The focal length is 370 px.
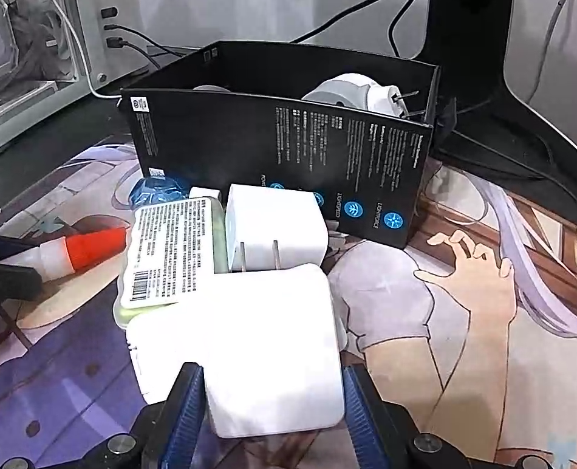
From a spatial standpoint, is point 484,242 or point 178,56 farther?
point 178,56

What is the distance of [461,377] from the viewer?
139 mm

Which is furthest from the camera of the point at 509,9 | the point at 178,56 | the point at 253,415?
the point at 178,56

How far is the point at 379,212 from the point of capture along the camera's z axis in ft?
0.61

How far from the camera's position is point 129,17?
0.41 m

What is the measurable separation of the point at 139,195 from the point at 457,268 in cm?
18.8

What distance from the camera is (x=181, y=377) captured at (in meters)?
0.10

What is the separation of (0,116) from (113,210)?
0.931ft

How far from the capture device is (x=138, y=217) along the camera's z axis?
19.1 centimetres

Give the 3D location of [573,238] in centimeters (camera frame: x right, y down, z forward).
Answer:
(20.1, -0.5, 20.7)

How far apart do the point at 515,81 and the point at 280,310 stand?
478 mm

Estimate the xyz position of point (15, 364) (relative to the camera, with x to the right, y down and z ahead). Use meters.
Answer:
(-0.136, 0.060, 0.140)

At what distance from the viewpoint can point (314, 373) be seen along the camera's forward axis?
109 mm

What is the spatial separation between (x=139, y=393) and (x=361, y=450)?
96 millimetres

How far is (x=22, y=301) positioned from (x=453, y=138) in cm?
34.3

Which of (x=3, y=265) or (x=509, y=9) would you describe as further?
(x=509, y=9)

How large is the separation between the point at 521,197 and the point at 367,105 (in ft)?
0.46

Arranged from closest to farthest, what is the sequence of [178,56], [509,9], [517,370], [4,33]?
[517,370], [509,9], [4,33], [178,56]

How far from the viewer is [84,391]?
13.3 cm

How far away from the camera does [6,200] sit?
0.25 metres

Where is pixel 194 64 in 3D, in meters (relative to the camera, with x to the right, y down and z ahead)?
(-0.068, -0.129, 0.253)

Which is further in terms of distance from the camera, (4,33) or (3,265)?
(4,33)

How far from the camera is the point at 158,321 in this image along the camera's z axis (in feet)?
0.45
